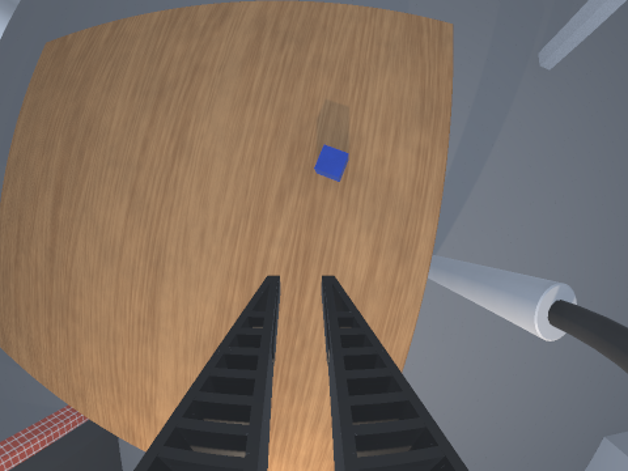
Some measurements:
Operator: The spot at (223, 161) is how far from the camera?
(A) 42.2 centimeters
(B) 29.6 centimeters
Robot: A
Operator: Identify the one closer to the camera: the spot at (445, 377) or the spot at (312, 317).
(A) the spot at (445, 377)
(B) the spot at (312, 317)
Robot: B
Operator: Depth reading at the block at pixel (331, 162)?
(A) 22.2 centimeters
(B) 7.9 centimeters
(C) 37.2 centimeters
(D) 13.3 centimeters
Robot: C
